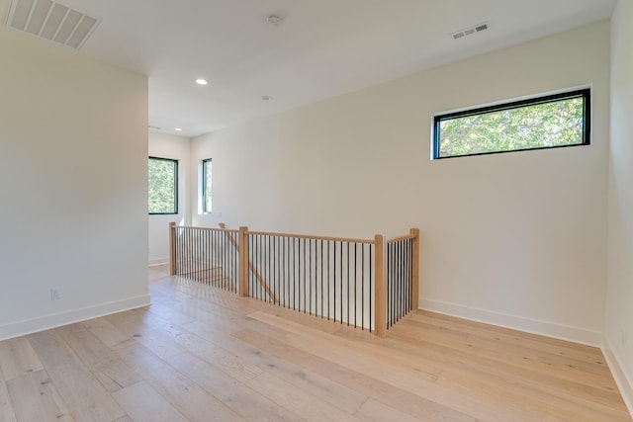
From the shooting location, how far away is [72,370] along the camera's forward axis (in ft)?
7.39

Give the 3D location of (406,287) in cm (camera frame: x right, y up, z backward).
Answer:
(107, -91, -353)

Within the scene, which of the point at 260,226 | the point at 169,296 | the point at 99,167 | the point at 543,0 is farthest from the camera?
the point at 260,226

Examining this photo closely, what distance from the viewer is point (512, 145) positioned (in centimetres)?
309

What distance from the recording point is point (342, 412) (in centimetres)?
179

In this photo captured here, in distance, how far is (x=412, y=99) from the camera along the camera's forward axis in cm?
368

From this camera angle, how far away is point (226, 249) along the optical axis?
5551 mm

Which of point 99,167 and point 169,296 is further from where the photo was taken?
point 169,296

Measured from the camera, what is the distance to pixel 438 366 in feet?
7.62

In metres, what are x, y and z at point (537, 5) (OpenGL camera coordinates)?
(1.80, 1.68, -2.41)

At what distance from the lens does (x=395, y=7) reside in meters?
2.44

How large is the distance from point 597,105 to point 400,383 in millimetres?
2932

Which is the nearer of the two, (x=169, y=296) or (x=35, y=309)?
(x=35, y=309)

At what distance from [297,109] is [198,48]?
2100 millimetres

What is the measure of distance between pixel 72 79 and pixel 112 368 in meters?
2.95

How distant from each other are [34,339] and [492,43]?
529 centimetres

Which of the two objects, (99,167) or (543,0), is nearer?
(543,0)

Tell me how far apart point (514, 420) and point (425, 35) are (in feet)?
10.3

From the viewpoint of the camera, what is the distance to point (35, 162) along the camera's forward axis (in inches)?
116

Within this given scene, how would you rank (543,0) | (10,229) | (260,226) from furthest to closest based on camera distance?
(260,226), (10,229), (543,0)

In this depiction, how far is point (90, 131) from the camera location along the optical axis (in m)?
3.29

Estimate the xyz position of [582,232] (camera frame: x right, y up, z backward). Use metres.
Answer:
(2.43, -0.20, -2.70)

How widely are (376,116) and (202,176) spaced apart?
14.9 ft
